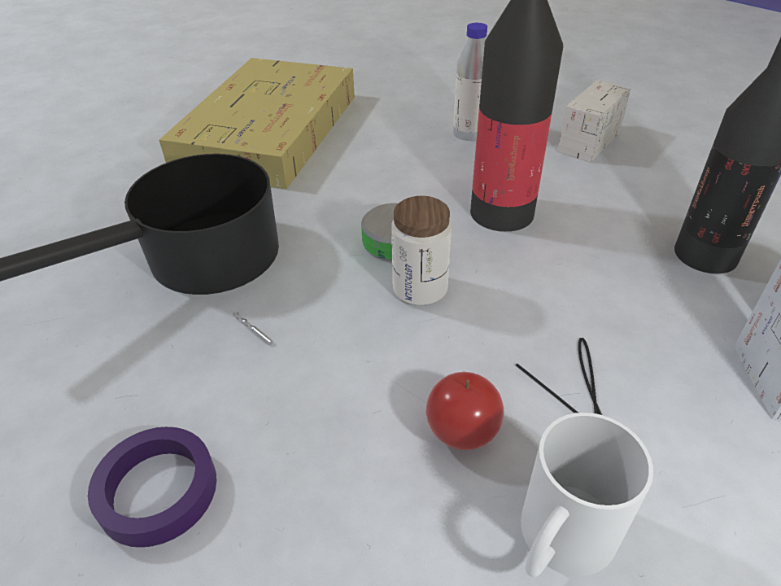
**what is the distance from camera to the pot at (184, 207) minus the distance to point (199, 442)
Report lengths in cm. Reply in plain English.**
Seen from the camera, the pot at (184, 207) lies further off than point (199, 442) by about 27.0 centimeters.

**Quick one: depth of point (673, 76), in cm? Reply in plain English.**
The camera sees point (673, 76) at a depth of 116.7 centimeters.

**Give the depth of the box at (593, 120) relative to the camera. Report lengths in cm. Reply in plain English.**
Measured from the camera, the box at (593, 120) is 90.3 centimeters away.

**Give the depth of point (490, 511) relative to the camera. Report lengths in cm. Reply in plain English.**
From the viewpoint of this photo, point (490, 511) is 53.0 centimeters away.

**What distance is point (660, 423) from the camera at, in cm? Reply in plain English.**
Point (660, 423) is at a depth of 59.3 centimeters.

**camera to point (401, 253) distance pls
Report lengths in cm. Reply in plain English.**
From the viewpoint of this photo, point (401, 253) is 67.1 centimeters away.

